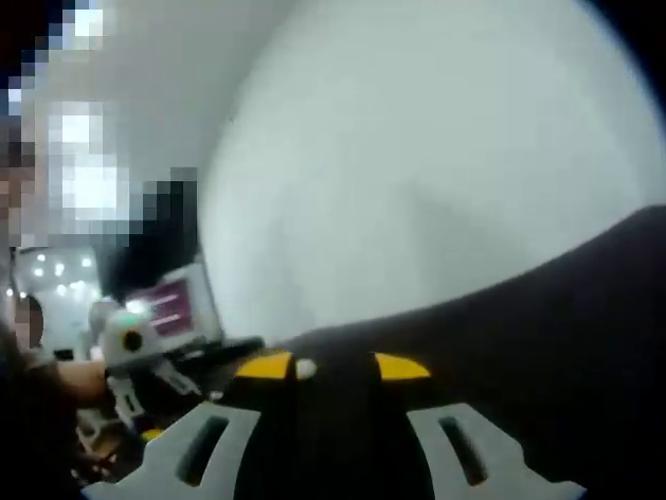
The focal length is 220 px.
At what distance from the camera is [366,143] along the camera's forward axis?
61.2 cm

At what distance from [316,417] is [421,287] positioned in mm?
464

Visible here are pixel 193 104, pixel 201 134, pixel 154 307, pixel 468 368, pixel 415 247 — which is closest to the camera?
pixel 468 368

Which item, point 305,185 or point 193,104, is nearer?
point 305,185

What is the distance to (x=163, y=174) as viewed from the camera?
1.52 meters

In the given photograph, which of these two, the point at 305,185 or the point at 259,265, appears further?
the point at 259,265

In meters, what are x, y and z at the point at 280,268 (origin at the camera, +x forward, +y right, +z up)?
(1.094, -0.262, -0.092)

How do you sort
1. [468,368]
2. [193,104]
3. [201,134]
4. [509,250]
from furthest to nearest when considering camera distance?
[201,134], [193,104], [509,250], [468,368]

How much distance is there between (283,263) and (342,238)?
0.43 m

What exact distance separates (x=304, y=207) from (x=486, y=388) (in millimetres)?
838

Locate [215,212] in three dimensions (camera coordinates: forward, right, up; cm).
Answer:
(182.0, -106.1, 34.2)

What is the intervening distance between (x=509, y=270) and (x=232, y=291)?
1.90 metres

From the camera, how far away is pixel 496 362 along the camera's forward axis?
14.3cm

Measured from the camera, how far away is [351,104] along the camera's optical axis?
2.035ft

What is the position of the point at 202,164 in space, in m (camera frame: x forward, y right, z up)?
(1.767, -1.232, 0.812)

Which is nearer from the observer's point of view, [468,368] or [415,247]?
[468,368]

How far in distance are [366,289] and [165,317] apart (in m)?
0.78

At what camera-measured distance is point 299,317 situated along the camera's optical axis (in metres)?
1.05

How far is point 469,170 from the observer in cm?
41.9

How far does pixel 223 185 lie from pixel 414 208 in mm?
1529

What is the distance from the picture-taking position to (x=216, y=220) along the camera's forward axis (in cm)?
182.8

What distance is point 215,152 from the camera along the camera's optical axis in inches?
67.24

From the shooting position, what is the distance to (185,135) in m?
1.35
